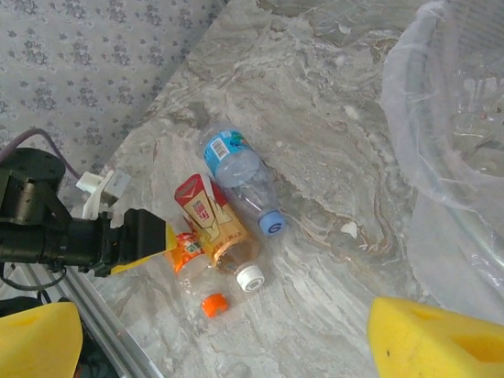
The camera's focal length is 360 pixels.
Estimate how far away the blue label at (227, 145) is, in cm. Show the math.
Actual size ≈ 6.6 cm
Opposite edges: (205, 162), (241, 135)
Apparent size = √((241 − 205)² + (162 − 135)²) = 45 px
Depth = focal length × actual size ÷ apparent size = 360 × 6.6 ÷ 45 = 52.8 cm
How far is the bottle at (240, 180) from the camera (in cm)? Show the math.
Actual size ≈ 6.8 cm
Opposite edges: (225, 191), (265, 165)
Apparent size = √((265 − 225)² + (191 − 165)²) = 48 px
Depth = focal length × actual size ÷ apparent size = 360 × 6.8 ÷ 48 = 51.0 cm
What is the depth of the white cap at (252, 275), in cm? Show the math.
Actual size ≈ 2.9 cm
Opposite edges: (240, 285), (260, 271)
Apparent size = √((260 − 240)² + (285 − 271)²) = 24 px
Depth = focal length × actual size ÷ apparent size = 360 × 2.9 ÷ 24 = 43.5 cm
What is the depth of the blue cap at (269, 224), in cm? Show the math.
Actual size ≈ 3.1 cm
Opposite edges: (261, 229), (283, 218)
Apparent size = √((283 − 261)² + (229 − 218)²) = 25 px
Depth = focal length × actual size ÷ apparent size = 360 × 3.1 ÷ 25 = 44.6 cm
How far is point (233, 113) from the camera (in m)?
0.64
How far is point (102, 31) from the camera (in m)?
0.72
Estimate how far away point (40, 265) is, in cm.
71.5
